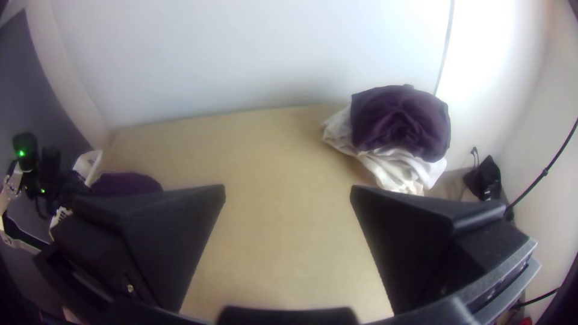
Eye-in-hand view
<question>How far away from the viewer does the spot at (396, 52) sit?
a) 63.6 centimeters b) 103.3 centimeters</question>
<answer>a)</answer>
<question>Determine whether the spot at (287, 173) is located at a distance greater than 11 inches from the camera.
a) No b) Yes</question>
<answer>b)</answer>
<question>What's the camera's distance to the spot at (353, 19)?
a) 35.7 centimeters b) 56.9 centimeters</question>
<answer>b)</answer>
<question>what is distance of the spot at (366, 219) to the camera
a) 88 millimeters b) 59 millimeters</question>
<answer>a)</answer>
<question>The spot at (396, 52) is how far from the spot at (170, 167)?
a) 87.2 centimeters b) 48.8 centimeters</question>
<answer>a)</answer>
